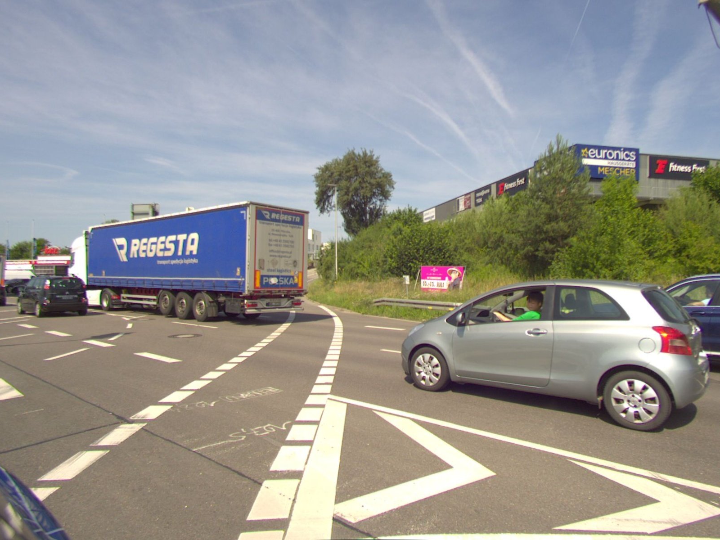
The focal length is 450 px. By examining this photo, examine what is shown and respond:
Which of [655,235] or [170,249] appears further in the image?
[655,235]

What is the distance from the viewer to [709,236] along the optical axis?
2459cm

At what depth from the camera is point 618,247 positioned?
23.6 meters

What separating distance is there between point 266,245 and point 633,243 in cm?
1948

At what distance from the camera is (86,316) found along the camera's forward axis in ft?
62.5

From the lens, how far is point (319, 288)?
1571cm

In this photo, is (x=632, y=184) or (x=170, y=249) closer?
(x=170, y=249)

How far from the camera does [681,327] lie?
4.26m

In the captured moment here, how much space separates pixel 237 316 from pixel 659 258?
77.1 feet

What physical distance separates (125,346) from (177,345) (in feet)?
3.55

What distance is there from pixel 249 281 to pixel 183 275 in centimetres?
410

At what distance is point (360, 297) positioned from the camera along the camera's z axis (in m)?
23.0

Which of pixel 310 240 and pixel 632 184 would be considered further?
pixel 632 184

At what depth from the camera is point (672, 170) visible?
43392 millimetres

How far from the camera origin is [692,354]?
160 inches

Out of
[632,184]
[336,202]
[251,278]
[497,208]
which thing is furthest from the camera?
[336,202]

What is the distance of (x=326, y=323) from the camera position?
54.0 feet

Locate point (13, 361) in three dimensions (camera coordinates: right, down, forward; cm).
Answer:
(-629, 161, 836)

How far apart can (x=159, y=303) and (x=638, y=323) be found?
17.7 m

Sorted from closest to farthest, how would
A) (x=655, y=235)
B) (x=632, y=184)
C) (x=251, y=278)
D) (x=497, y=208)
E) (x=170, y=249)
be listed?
(x=251, y=278)
(x=170, y=249)
(x=655, y=235)
(x=632, y=184)
(x=497, y=208)

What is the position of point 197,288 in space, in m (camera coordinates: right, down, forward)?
(-5.78, 0.65, 16.21)

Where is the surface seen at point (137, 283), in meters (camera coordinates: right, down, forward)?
(-9.41, 0.56, 19.35)

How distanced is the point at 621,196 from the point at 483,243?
9.39 metres
